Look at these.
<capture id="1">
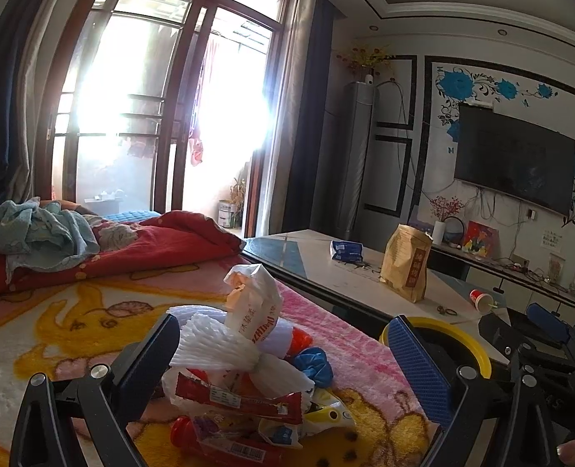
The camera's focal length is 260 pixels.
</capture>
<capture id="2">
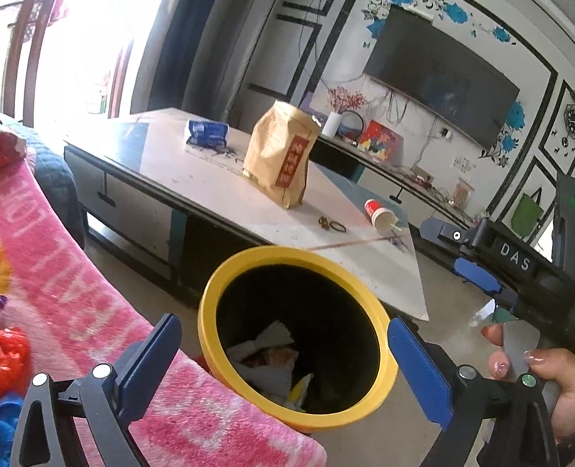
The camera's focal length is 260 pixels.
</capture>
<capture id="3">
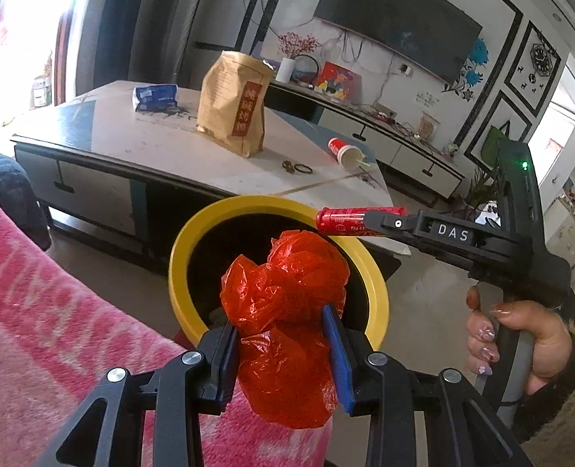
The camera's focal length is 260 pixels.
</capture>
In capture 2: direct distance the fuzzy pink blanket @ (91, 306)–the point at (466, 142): 94.7 inches
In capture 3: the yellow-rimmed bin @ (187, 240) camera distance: 11.0 inches
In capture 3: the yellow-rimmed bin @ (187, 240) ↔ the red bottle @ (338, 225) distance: 6.6 inches
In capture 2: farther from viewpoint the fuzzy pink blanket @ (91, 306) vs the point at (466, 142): the point at (466, 142)
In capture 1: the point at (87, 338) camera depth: 10.3 inches
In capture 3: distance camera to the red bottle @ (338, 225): 10.0 inches
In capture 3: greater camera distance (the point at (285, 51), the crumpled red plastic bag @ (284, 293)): the point at (285, 51)
